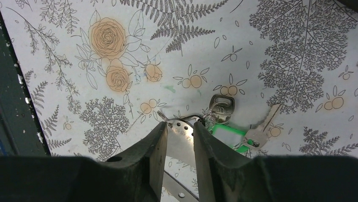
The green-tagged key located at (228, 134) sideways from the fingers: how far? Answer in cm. right 5.0 cm
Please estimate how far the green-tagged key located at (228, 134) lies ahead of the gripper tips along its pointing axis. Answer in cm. around 1.4 cm
